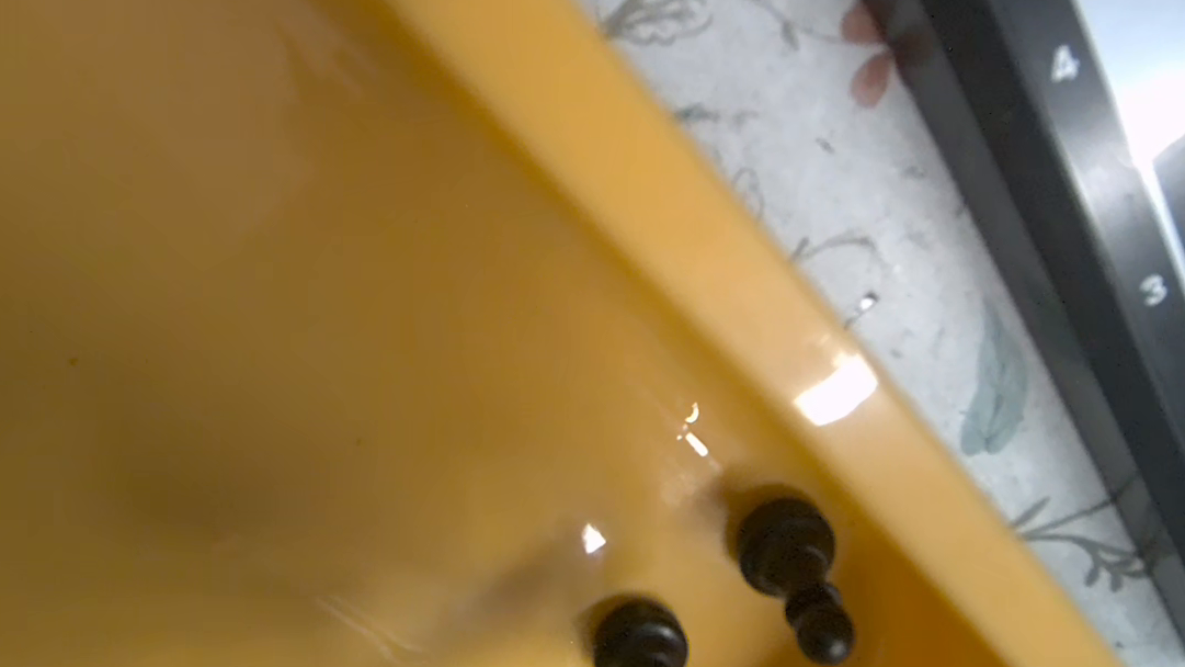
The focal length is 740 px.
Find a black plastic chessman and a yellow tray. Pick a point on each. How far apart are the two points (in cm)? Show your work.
Black plastic chessman: pixel (781, 543), depth ≈ 11.4 cm
Yellow tray: pixel (181, 314), depth ≈ 9.6 cm
Offset in the image plane ≈ 8.8 cm
Depth offset = 11.4 - 9.6 = 1.8 cm
Distance = √(offset in the image plane² + depth offset²) = √(8.8² + 1.8²) = 9.0 cm
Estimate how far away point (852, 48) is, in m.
0.096
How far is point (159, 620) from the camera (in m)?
0.115
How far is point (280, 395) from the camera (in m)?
0.102
